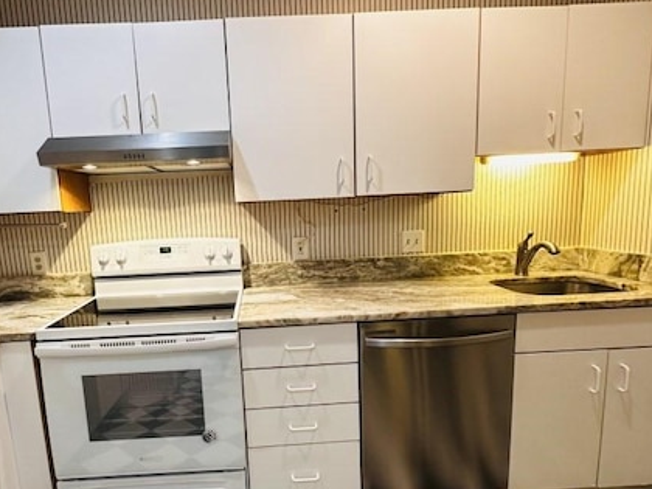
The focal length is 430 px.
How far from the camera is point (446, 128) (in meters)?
1.90

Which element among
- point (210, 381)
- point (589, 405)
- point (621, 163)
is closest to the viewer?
point (210, 381)

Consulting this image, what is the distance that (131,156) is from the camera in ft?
5.06

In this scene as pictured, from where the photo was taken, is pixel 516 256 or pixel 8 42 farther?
pixel 516 256

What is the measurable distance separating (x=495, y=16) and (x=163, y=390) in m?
1.99

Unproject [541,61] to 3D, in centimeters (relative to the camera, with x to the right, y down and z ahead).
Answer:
(86, -75, 193)

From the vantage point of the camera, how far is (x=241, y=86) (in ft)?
5.69

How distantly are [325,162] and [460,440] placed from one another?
1.25 m

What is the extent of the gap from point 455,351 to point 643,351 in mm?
731

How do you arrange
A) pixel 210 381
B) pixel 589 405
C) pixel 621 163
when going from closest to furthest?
pixel 210 381 → pixel 589 405 → pixel 621 163

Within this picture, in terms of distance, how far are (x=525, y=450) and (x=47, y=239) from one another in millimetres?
2345

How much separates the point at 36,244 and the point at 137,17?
1199 mm

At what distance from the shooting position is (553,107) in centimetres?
196

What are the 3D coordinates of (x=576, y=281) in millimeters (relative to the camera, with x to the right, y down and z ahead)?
(1170, 185, 2209)

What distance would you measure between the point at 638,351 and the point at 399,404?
94 centimetres

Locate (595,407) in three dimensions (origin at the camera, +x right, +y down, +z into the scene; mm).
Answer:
(1038, 646, 1805)

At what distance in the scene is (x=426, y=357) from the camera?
1660 millimetres

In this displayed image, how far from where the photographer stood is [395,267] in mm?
2252

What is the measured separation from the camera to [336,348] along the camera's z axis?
1619 mm

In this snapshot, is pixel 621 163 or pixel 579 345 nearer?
pixel 579 345

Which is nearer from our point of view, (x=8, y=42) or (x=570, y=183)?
(x=8, y=42)

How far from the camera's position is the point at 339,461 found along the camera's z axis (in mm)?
1671

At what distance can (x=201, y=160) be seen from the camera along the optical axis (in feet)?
5.36
